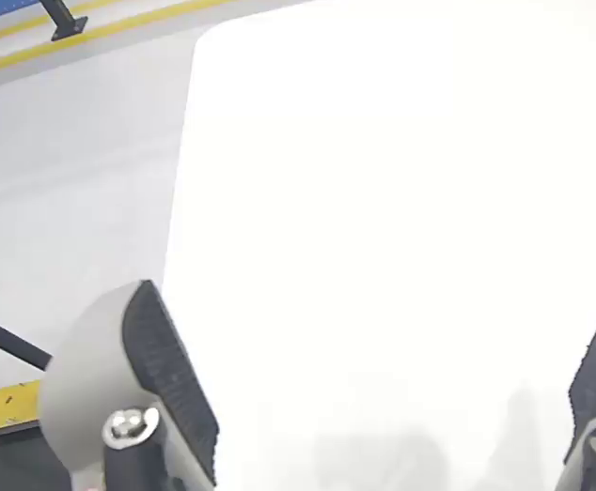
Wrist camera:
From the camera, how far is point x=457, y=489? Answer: 16 centimetres.
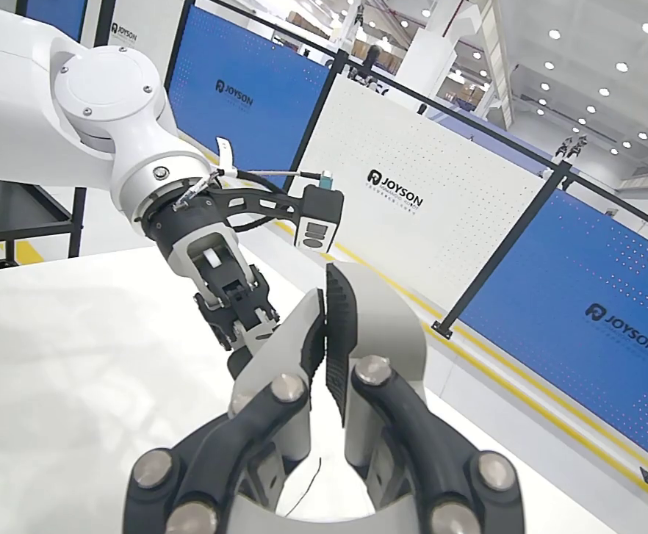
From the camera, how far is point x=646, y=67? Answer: 440 centimetres.
